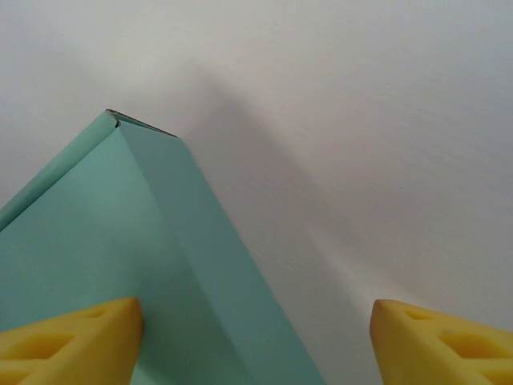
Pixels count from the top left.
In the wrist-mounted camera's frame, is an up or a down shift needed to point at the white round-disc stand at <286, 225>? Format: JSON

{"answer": null}

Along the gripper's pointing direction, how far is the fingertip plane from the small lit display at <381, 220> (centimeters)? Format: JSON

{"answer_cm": null}

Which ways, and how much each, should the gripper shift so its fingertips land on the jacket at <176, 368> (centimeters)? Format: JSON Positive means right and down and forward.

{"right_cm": null, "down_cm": null, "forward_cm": null}

Check: the box at <120, 257> lies to the left of the end effector? Format: JSON

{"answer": true}

